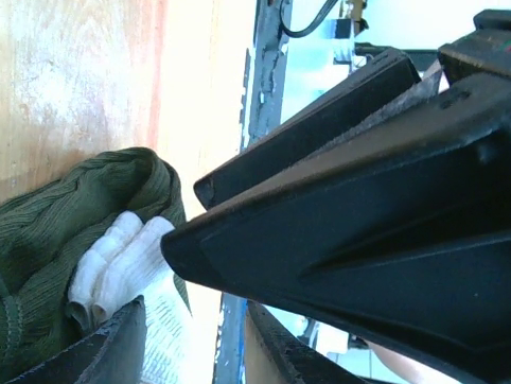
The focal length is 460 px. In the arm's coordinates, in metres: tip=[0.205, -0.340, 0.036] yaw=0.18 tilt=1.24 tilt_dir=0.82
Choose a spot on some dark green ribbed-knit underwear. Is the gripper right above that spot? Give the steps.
Dark green ribbed-knit underwear: pixel (2, 284)
Going straight down, the gripper lands at: (177, 307)
Error right in the picture ≈ -0.055 m
Error up in the picture ≈ 0.023 m
Picture right, in the arm's axes = (cos(yaw), sin(yaw)) = (cos(0.18), sin(0.18)) = (0.984, 0.179)
Picture up, in the arm's axes = (-sin(yaw), cos(yaw)) = (-0.179, 0.984)
Move = error right × picture right + error up × picture up = -0.055 × (0.984, 0.179) + 0.023 × (-0.179, 0.984) = (-0.058, 0.013) m
Goal = tip + move = (0.205, -0.340) + (-0.058, 0.013) = (0.147, -0.327) m
Distance to move = √((-0.058)² + 0.013²) = 0.059 m
Lined up (within 0.02 m)? 0.059 ≥ 0.02, so no
